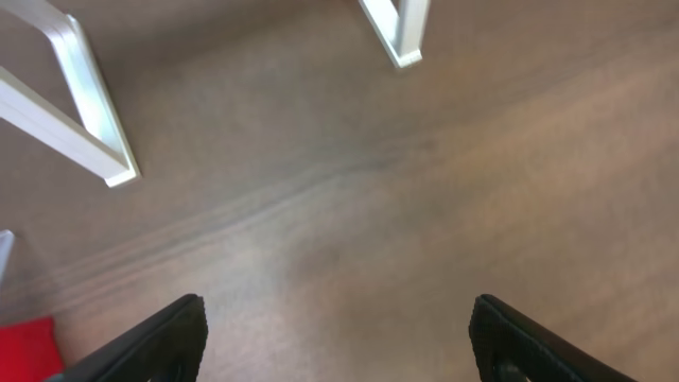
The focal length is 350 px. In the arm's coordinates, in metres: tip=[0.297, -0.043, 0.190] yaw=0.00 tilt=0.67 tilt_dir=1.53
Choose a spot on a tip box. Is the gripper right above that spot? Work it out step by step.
Tip box: pixel (23, 345)
Spot straight below the gripper: (332, 269)
Gap right in the picture: about -0.225 m
Gap up in the picture: about -0.059 m
Picture right, in the arm's axes = (cos(yaw), sin(yaw)) = (cos(0.00), sin(0.00)) = (1.000, 0.000)
Picture up, in the arm's axes = (-sin(yaw), cos(yaw)) = (0.000, 1.000)
Move = gap right * picture right + gap up * picture up = -0.225 * (1.000, 0.000) + (-0.059) * (0.000, 1.000) = (-0.225, -0.059) m
Target = tip + move = (0.297, -0.043) + (-0.225, -0.059) = (0.072, -0.102) m
Distance to move = sqrt((-0.225)^2 + (-0.059)^2) = 0.233 m
Lined up (within 0.02 m)? 0.233 >= 0.02, so no
